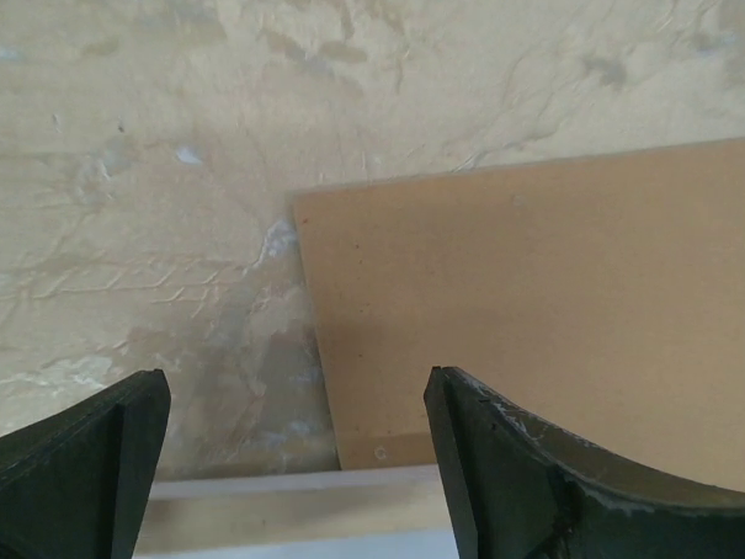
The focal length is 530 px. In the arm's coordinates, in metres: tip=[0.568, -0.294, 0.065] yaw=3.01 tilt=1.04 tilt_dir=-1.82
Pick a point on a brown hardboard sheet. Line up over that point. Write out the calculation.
Brown hardboard sheet: pixel (617, 282)
Spot straight below the gripper: (282, 383)
Gap right in the picture ≈ 0.137 m
Gap up in the picture ≈ 0.041 m
Picture right, in the arm's axes = (cos(yaw), sin(yaw)) = (cos(3.01), sin(3.01)) = (-0.991, 0.131)
Picture up, in the arm's axes = (-sin(yaw), cos(yaw)) = (-0.131, -0.991)
Move = gap right · picture right + gap up · picture up = 0.137 · (-0.991, 0.131) + 0.041 · (-0.131, -0.991) = (-0.141, -0.023) m
New position = tip + move = (0.568, -0.294) + (-0.141, -0.023) = (0.427, -0.317) m
Distance to move = √((-0.141)² + (-0.023)²) = 0.143 m
Lined up before the move (within 0.02 m)? 0.143 ≥ 0.02, so no
